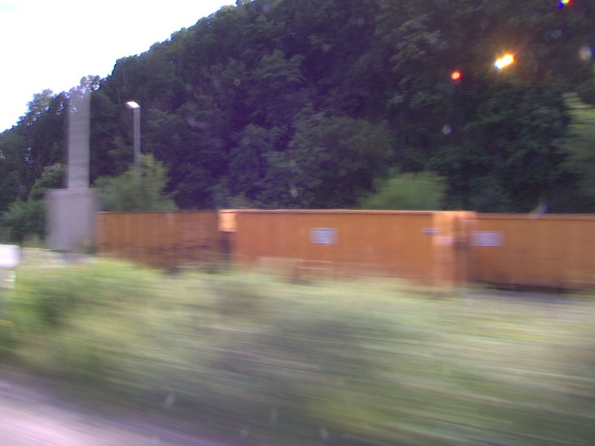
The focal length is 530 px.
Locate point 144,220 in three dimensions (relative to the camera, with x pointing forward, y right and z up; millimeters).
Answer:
(19515, -5753, 85)

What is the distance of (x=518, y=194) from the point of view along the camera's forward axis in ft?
252

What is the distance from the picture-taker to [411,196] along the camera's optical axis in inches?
836

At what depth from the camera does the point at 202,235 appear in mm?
18163

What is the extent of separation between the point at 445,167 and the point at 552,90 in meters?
17.2

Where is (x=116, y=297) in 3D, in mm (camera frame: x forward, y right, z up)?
(4841, -1702, -669)

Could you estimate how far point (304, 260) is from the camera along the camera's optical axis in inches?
625

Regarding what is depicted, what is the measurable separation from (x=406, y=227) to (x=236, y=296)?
985cm

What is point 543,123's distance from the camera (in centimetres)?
7207

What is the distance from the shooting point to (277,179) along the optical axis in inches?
2932

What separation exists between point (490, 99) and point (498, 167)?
10770 millimetres

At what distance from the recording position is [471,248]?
15.9 meters

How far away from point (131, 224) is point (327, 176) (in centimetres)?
5481

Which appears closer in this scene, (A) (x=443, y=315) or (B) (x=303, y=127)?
(A) (x=443, y=315)

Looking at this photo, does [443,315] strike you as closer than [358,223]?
Yes

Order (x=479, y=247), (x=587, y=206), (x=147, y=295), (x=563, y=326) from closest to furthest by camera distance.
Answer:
1. (x=147, y=295)
2. (x=563, y=326)
3. (x=479, y=247)
4. (x=587, y=206)

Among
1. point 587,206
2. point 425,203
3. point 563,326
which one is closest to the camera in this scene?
point 563,326

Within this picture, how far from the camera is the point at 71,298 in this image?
513 centimetres

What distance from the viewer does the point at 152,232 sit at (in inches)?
761

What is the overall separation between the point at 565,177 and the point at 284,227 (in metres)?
68.4

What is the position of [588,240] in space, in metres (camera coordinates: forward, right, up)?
(14.72, 7.58, -0.44)

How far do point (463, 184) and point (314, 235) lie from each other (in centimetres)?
6668

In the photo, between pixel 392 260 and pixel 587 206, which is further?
pixel 587 206
